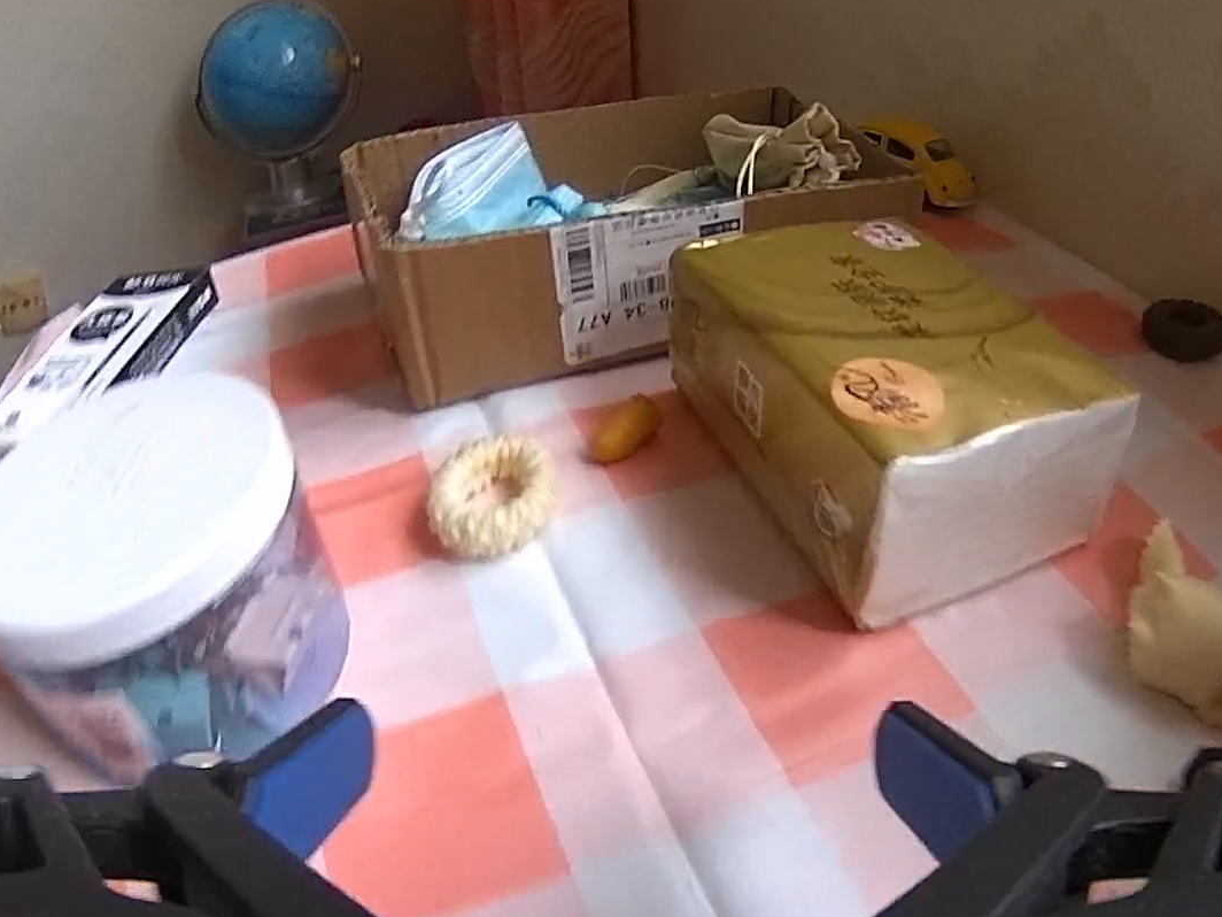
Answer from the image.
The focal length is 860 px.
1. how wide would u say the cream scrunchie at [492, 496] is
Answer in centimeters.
approx. 4.1 cm
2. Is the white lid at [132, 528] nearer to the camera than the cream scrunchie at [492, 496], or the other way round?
the white lid
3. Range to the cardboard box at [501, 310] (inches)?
approx. 11.8 in
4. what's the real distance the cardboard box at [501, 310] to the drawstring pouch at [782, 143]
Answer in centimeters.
approx. 14.9 cm
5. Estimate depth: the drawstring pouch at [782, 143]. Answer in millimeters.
approx. 343 mm
